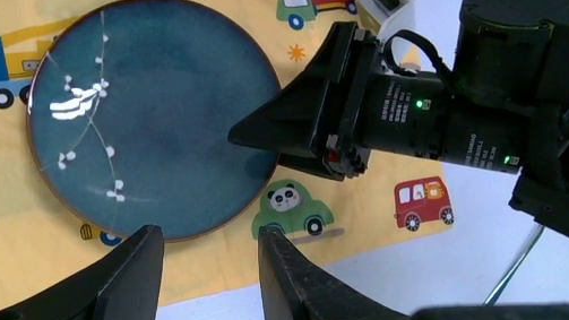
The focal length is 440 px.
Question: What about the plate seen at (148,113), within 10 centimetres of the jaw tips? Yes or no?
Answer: no

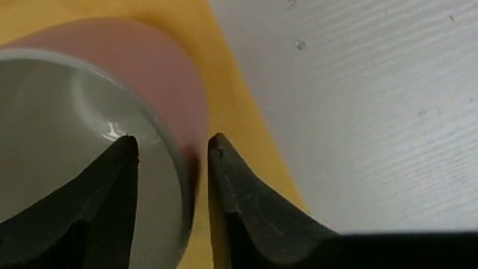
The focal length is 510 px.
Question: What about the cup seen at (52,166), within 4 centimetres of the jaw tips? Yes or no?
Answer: no

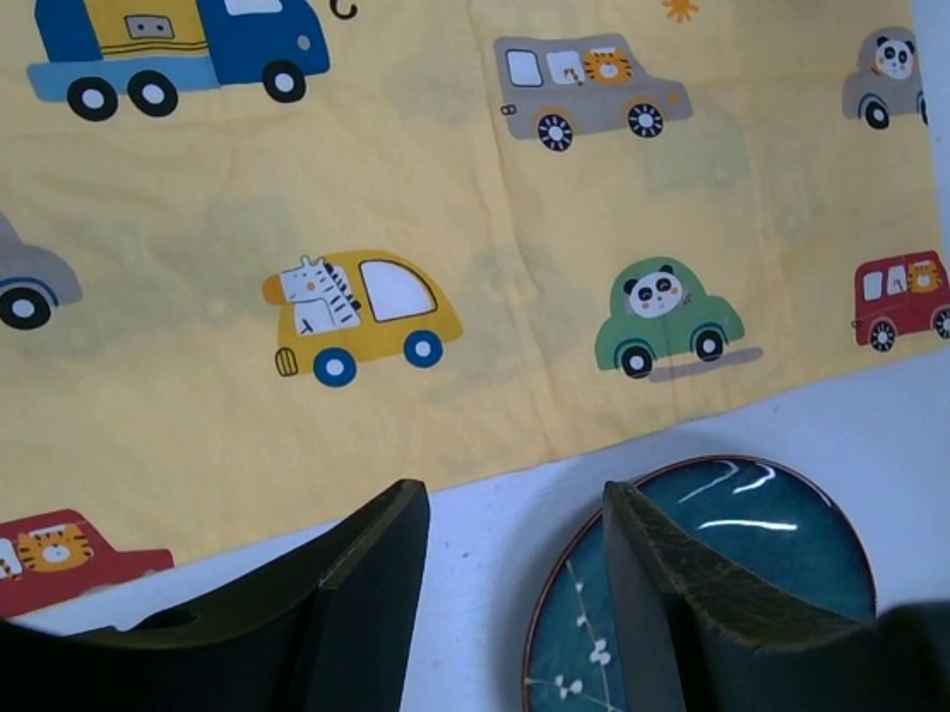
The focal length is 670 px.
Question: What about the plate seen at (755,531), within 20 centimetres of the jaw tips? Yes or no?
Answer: no

